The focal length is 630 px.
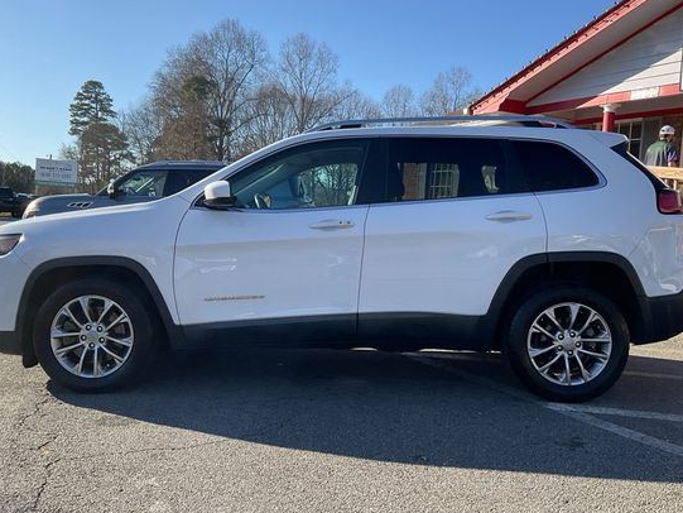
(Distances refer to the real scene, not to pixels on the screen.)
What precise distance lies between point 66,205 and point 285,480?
846 centimetres

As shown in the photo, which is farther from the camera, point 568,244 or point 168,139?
point 168,139

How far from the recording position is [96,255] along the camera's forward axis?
4285 millimetres

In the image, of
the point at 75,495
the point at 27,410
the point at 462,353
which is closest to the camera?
the point at 75,495

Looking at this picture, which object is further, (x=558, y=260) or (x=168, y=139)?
(x=168, y=139)

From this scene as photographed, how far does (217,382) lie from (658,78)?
10187 mm

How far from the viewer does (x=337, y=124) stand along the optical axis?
15.3 feet

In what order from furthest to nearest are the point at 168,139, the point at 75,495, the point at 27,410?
1. the point at 168,139
2. the point at 27,410
3. the point at 75,495

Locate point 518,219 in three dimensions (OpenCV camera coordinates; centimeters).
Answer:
(120, -25, 428)

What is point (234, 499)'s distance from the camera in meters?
3.04

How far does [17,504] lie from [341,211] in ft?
8.25

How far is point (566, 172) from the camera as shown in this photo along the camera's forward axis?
4.41 m

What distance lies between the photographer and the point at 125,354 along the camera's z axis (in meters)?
4.40

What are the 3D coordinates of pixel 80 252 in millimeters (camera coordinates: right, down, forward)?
(-1787, -31, 4280)

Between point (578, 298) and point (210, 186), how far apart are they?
2633 millimetres

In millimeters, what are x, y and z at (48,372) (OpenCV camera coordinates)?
(-2056, 810, 4409)

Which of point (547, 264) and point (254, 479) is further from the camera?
point (547, 264)

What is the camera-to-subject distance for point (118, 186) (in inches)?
401

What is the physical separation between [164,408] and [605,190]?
3343 mm

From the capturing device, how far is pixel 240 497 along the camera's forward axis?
3.06 metres

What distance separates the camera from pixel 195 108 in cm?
4741

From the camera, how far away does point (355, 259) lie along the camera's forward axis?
168 inches

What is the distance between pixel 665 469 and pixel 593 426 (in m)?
0.61
